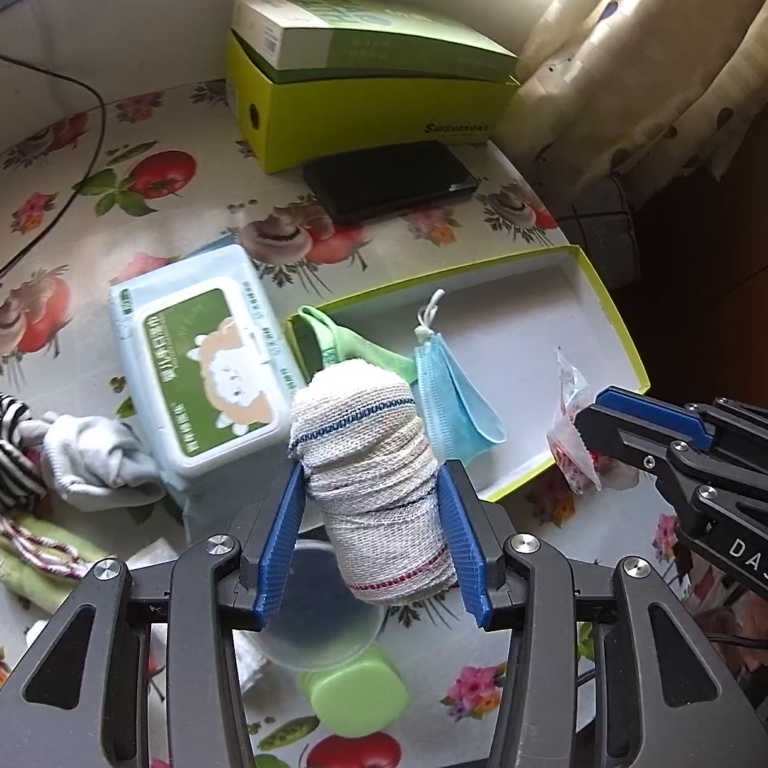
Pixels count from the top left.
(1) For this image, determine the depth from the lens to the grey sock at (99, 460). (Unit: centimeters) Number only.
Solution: 17
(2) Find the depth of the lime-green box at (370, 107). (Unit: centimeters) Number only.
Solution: 28
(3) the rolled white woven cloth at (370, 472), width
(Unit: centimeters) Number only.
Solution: 4
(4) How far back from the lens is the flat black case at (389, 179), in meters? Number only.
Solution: 0.33
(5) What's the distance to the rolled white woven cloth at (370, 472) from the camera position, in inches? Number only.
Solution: 4
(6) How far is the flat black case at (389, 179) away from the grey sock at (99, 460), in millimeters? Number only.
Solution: 319
